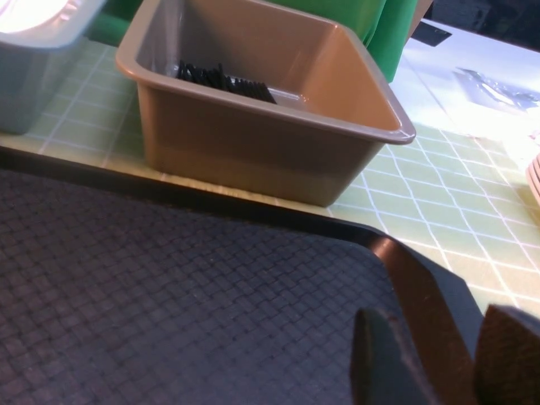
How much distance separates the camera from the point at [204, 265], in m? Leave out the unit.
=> 0.347
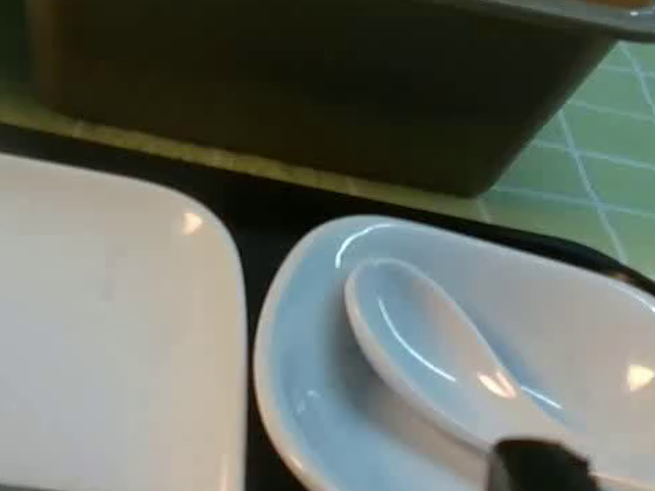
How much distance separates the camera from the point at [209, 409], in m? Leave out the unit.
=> 0.327
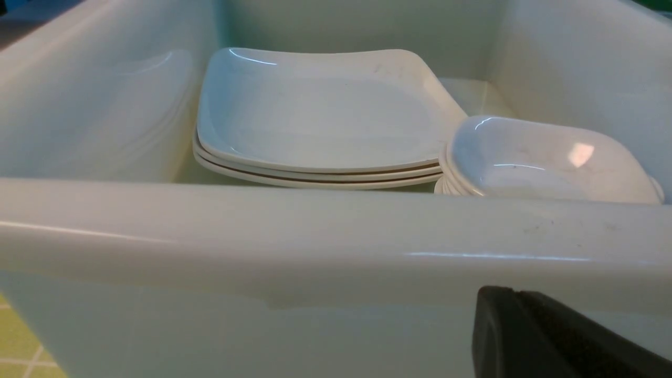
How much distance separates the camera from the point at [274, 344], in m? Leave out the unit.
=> 0.165
